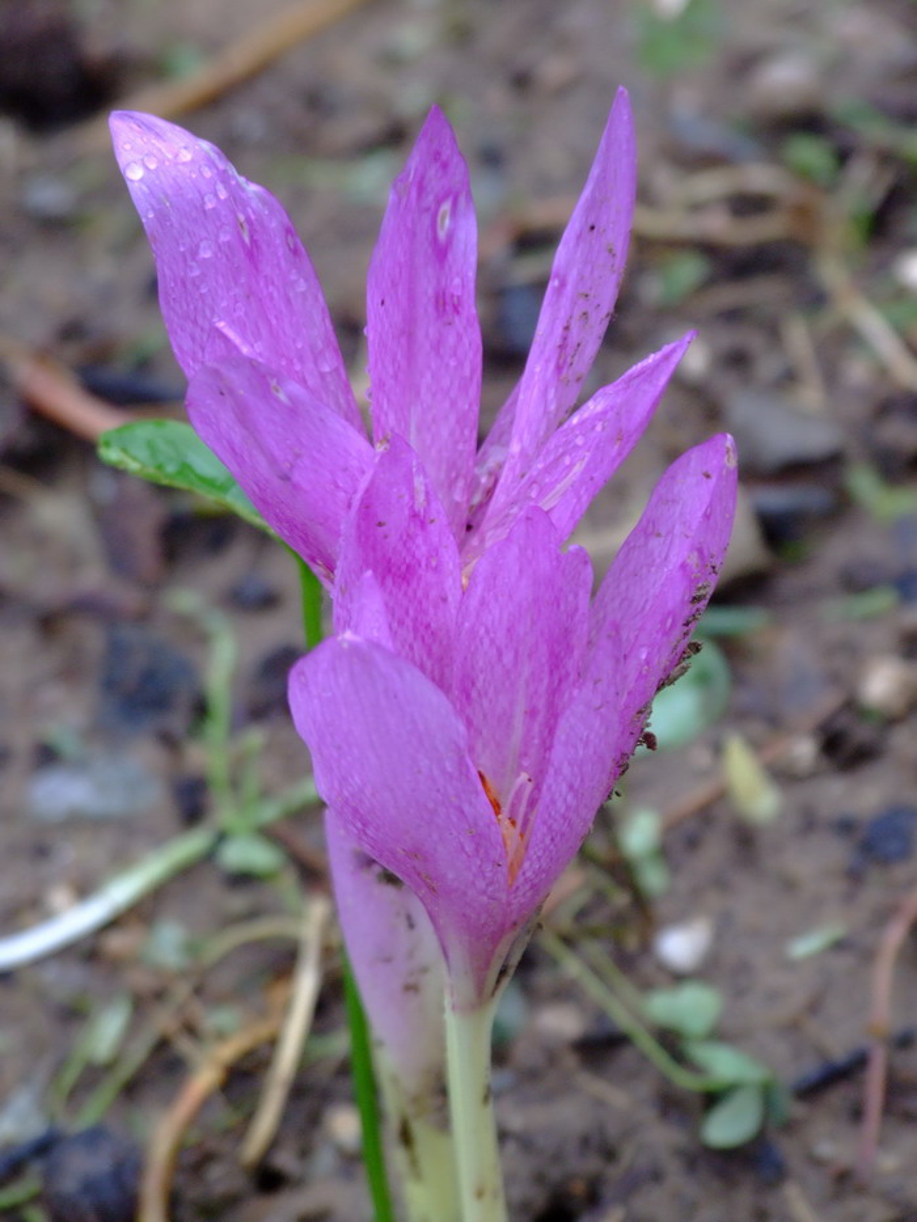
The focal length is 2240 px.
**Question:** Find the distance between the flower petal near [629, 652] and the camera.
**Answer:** ~7.9 inches

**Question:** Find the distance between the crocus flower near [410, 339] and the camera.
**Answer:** ~8.3 inches

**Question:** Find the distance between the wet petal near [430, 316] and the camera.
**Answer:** ~8.3 inches

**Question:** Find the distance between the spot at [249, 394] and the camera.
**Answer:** ~7.6 inches

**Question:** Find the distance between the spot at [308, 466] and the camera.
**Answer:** ~7.8 inches

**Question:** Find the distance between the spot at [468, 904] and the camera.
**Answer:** ~8.0 inches

